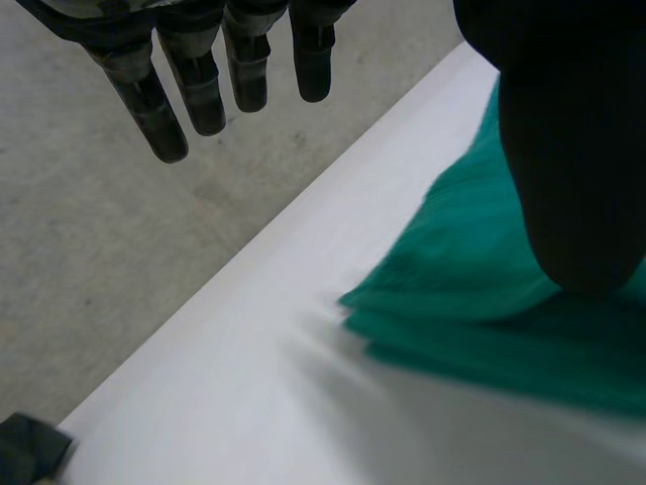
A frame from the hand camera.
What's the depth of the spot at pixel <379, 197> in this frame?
about 0.405m
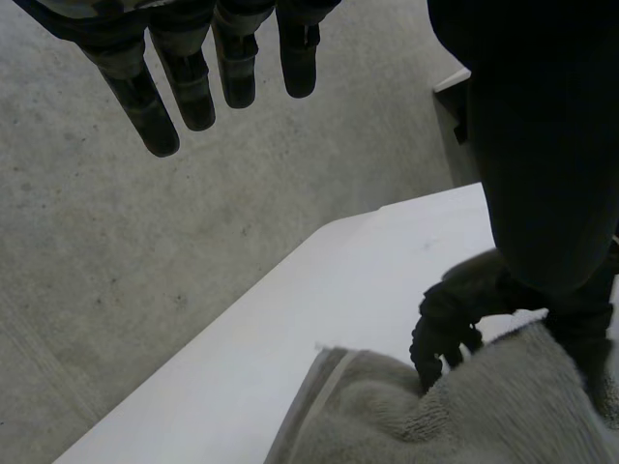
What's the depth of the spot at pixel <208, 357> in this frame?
about 0.592m
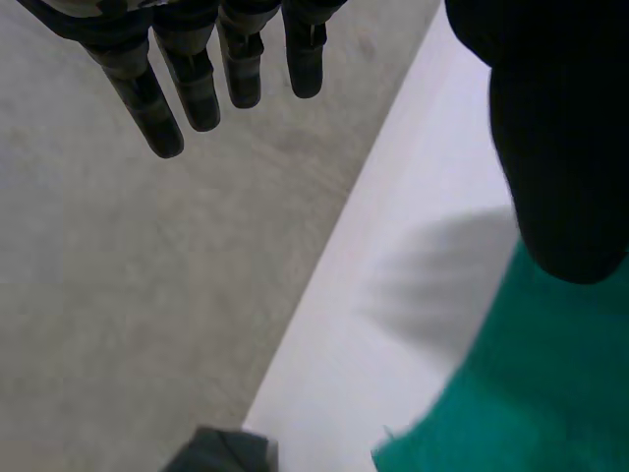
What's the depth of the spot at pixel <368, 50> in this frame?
about 0.577m
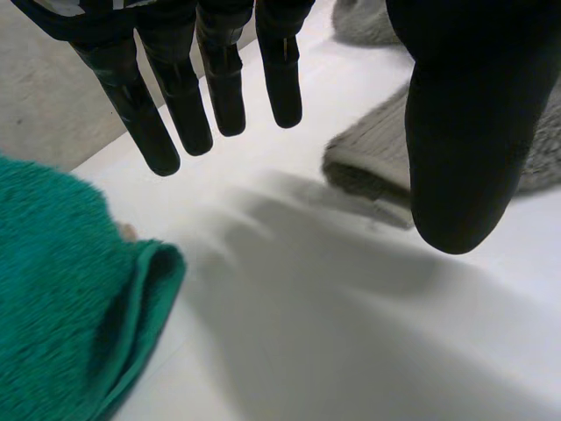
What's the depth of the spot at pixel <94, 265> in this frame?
about 0.151m
